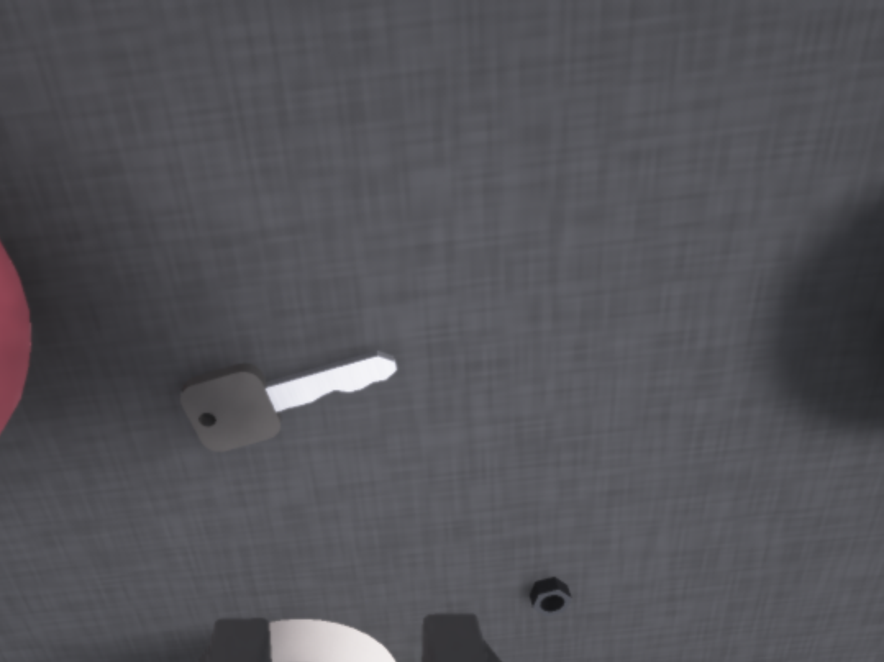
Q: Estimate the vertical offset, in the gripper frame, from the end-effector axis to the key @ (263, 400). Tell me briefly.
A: 1.7 cm up in the tool frame.
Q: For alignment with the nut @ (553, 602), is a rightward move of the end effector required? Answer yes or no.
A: yes
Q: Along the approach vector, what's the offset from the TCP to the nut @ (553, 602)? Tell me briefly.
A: Roughly 8.2 cm ahead of the tips.
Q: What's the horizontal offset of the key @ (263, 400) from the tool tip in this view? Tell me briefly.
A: It comes to 1.8 cm to the left.
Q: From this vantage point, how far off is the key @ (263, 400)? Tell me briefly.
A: Estimated at 18.3 cm.
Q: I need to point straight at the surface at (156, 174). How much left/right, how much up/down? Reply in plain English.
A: 3.6 cm to the left and 6.8 cm up in the tool frame.
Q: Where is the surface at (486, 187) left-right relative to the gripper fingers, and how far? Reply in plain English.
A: 2.9 cm to the right to line up with the surface at (486, 187).
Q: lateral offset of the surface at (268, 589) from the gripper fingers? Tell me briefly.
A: About 2.1 cm to the left.
